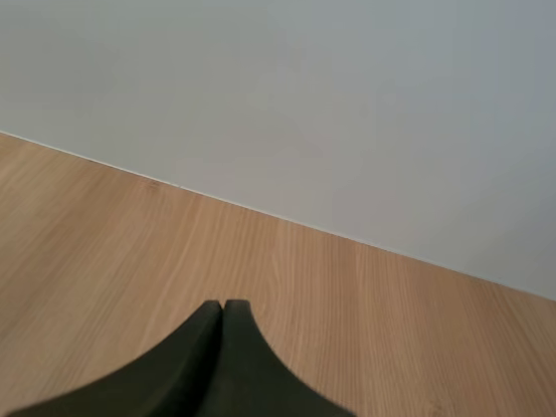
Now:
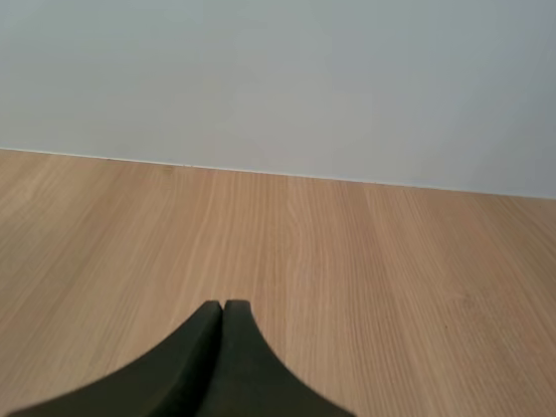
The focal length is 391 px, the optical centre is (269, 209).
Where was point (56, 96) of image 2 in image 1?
[44, 83]
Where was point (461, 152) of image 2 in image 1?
[465, 234]
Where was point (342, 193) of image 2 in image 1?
[332, 251]
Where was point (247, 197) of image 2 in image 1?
[231, 238]
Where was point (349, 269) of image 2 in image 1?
[322, 352]
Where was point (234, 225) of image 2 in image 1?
[210, 273]
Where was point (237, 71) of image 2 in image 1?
[249, 104]
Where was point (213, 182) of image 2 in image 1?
[198, 211]
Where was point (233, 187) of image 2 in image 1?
[219, 222]
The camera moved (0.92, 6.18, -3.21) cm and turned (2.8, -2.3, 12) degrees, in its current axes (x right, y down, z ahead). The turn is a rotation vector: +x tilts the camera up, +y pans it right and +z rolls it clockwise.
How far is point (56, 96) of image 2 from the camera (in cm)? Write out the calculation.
In image 1: (44, 83)
Lens distortion: small
With the camera's turn undone = (44, 83) rotated by (-2.8, 2.3, -12) degrees = (48, 152)
Disparity in y = 152 - 96 = 56 px
Pixels from centre = 152 - 209 = -57 px
Depth = (focal length * move down - pixels from centre * move ahead) / disparity = (391 * 6.18 - (-57) * (-3.21)) / 56 = (2416.38 - 182.97) / 56 = 2233.41 / 56 = 39.9 cm
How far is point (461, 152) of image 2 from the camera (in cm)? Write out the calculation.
In image 1: (465, 234)
Lens distortion: small
With the camera's turn undone = (465, 234) rotated by (-2.8, 2.3, -12) degrees = (488, 210)
Disparity in y = 210 - 152 = 58 px
Pixels from centre = 210 - 209 = 1 px
Depth = (focal length * move down - pixels from centre * move ahead) / disparity = (391 * 6.18 - 1 * (-3.21)) / 58 = (2416.38 - (-3.21)) / 58 = 2419.59 / 58 = 41.7 cm
